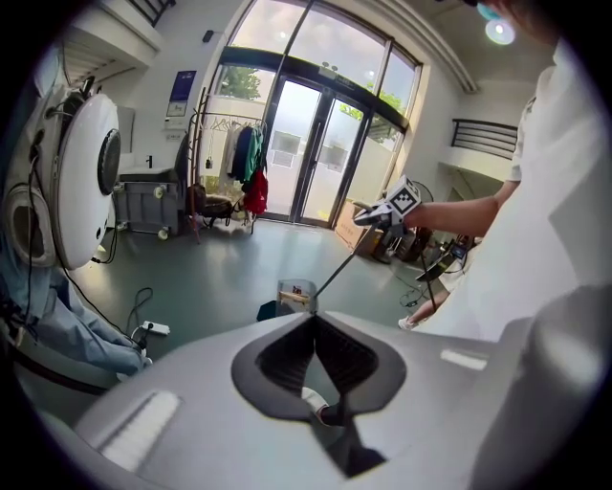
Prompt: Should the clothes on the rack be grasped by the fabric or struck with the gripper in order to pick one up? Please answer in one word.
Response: Grasped

Prompt: How much farther than the point at (203, 209) is the point at (379, 170) from the camera?
Response: ~0.85 m.

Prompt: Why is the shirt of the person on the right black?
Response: It is not black; it is white.

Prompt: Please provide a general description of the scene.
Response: The photo shows an indoor room with a smooth, greyish-green floor and tall glazed doors, seen through a wide-angle lens above a gripper. A person in white stands on the right, holding out a device that bears a black-and-white marker. Clothes hang on a rack near the doors, and a large, rounded white machine stands on the left.

Prompt: Estimate the distance from the camera to the point at pixel (268, 309).
Response: ~0.84 m.

Prompt: the point at (345, 124) further than 4 m from cam
Response: Nope.

